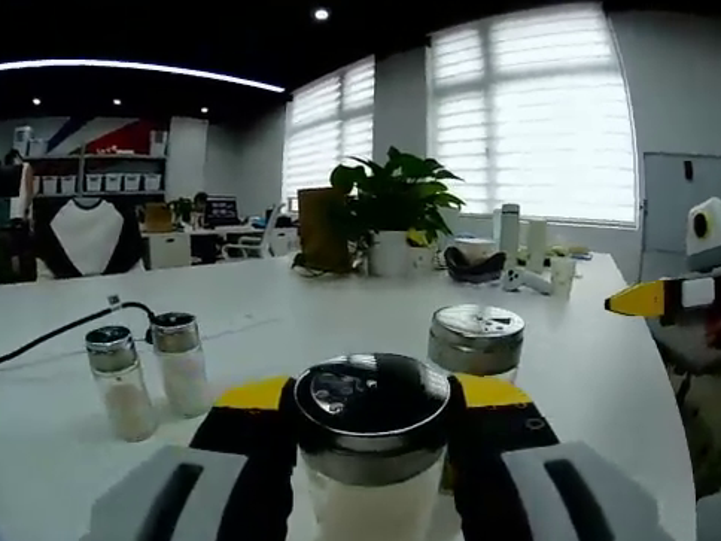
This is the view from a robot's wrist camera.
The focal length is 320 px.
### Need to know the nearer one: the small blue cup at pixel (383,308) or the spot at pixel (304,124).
small blue cup not visible

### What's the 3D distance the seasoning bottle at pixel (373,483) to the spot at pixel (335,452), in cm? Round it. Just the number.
2

